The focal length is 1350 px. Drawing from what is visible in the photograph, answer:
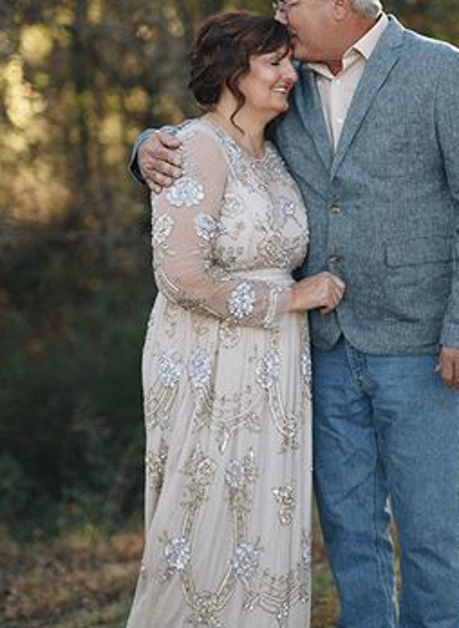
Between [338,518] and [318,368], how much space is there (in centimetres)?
43

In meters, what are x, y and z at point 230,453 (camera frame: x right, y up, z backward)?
(0.00, -0.38, -3.72)

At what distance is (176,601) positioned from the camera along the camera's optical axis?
378 cm

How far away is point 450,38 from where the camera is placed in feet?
34.1

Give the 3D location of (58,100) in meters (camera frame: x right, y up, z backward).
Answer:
(-1.61, 2.01, -12.65)

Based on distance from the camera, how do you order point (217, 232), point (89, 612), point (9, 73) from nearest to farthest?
point (217, 232) → point (89, 612) → point (9, 73)

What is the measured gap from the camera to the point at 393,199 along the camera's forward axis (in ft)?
12.1

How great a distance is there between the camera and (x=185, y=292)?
11.8ft

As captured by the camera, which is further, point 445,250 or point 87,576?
point 87,576

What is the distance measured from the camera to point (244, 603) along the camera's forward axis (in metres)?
3.75

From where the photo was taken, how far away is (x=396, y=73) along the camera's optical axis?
12.0ft

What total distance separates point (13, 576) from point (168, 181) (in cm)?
369

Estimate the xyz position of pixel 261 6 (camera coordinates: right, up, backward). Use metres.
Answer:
(0.28, 2.75, -11.91)

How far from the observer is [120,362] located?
9713 millimetres

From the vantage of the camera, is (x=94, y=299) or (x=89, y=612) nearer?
(x=89, y=612)

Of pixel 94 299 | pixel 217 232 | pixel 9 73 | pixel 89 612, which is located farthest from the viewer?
pixel 94 299

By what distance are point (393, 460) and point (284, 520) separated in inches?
13.4

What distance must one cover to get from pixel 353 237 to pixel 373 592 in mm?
1023

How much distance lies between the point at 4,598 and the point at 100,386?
11.2ft

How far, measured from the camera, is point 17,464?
9.25m

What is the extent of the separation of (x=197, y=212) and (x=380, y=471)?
946 millimetres

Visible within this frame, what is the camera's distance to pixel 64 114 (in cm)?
1301

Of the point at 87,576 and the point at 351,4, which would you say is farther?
the point at 87,576
